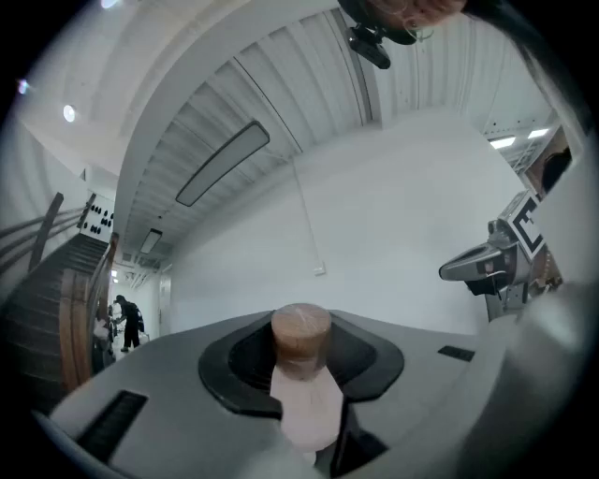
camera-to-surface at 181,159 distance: 1124 millimeters
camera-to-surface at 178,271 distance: 2197 millimeters
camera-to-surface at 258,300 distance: 1155 millimeters
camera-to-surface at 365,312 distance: 759 millimeters
